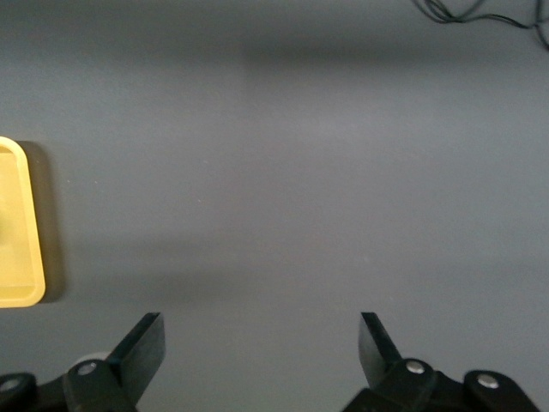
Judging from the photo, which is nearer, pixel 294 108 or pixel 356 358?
pixel 294 108

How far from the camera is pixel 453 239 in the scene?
56.0cm

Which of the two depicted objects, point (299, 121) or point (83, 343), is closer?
point (299, 121)

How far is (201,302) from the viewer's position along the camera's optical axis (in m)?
0.558

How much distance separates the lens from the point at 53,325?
554mm

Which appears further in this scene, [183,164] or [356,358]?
[356,358]

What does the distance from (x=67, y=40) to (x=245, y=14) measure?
10.47 inches

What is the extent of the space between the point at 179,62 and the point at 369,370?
0.497 metres

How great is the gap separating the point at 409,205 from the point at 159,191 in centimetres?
40.8

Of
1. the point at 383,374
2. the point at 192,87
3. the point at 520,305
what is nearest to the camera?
the point at 383,374

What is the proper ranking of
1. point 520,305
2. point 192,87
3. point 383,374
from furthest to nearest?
point 520,305 > point 192,87 > point 383,374

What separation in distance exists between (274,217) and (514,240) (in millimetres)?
413

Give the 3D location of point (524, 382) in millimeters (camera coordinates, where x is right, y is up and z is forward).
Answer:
(458, -323, 609)

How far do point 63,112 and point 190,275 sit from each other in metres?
0.318

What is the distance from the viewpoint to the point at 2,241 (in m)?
0.529

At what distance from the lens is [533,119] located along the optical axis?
0.533 m

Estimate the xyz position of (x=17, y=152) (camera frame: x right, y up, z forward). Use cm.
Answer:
(-38.2, 8.1, 48.5)

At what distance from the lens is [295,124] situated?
1.705 ft

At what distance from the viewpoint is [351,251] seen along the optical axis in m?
0.556

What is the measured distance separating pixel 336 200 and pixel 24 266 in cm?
52.0

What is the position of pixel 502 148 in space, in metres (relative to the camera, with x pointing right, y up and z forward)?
(0.369, 0.096, 0.538)

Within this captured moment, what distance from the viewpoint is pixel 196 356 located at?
0.573 meters

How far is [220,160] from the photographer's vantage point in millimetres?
523
